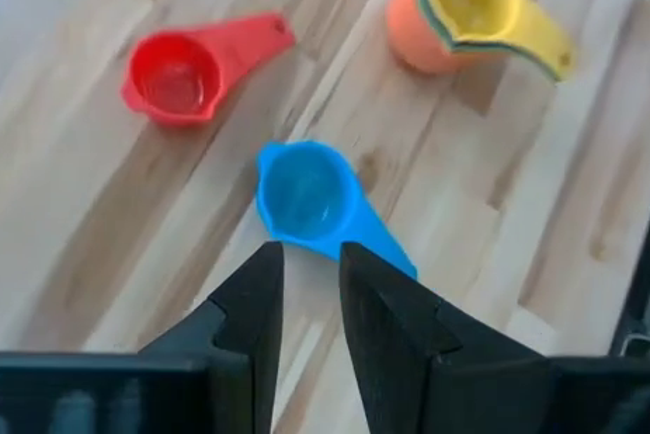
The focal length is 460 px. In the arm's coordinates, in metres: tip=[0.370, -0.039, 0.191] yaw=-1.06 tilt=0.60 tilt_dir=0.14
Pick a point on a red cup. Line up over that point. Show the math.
Red cup: at (193, 62)
Where the gripper would land: (217, 274)
Offset right in the picture ≈ -0.024 m
Offset up in the picture ≈ 0.142 m
Picture right, in the arm's axes = (cos(yaw), sin(yaw)) = (cos(-1.06), sin(-1.06)) = (0.489, -0.872)
Picture up, in the arm's axes = (-sin(yaw), cos(yaw)) = (0.872, 0.489)
Move = offset right · picture right + offset up · picture up = -0.024 · (0.489, -0.872) + 0.142 · (0.872, 0.489) = (0.112, 0.090) m
Goal = tip + move = (0.370, -0.039) + (0.112, 0.090) = (0.482, 0.051) m
Length of the move = √(0.112² + 0.090²) = 0.144 m
Already lined up (within 0.02 m)? 0.144 ≥ 0.02, so no
